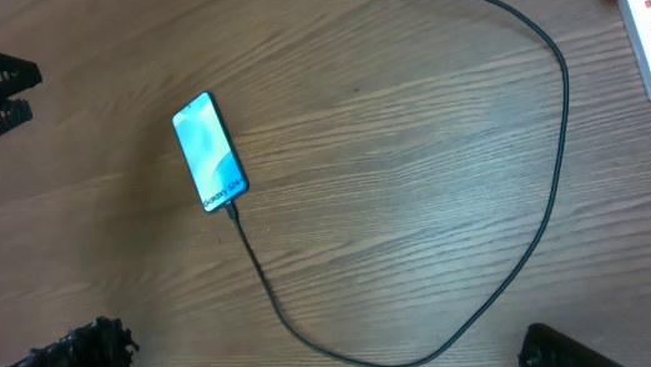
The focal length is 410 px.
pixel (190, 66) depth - 59.4 cm
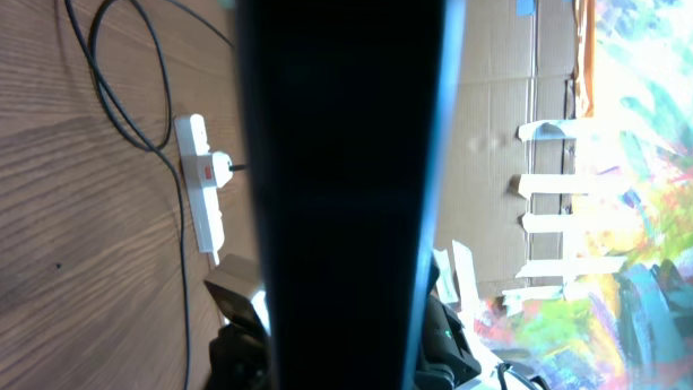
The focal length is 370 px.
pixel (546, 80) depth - 94.3 cm
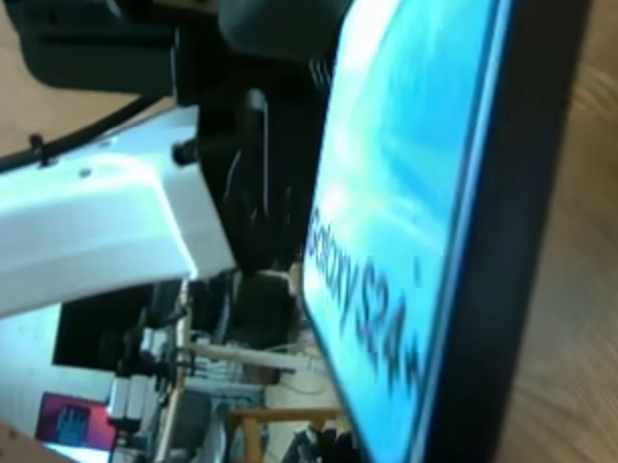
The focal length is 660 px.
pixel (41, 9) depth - 21.0 cm
